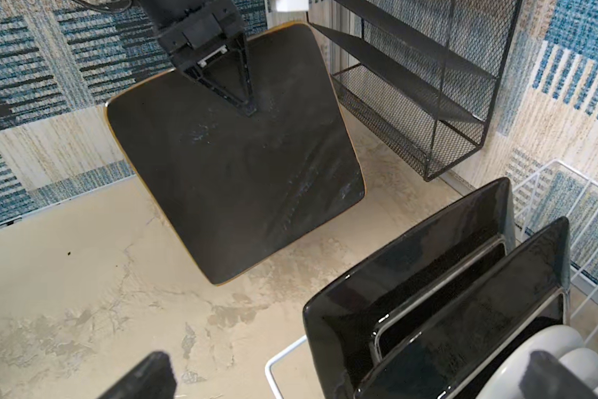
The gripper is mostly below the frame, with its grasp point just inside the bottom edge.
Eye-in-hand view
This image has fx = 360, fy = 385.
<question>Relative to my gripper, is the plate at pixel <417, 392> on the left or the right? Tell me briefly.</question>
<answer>Pretty sure it's right.</answer>
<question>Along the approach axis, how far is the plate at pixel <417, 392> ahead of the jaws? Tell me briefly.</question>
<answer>7cm from the fingertips.</answer>
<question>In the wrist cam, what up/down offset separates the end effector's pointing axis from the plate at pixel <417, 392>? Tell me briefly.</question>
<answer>11cm down in the wrist view.</answer>
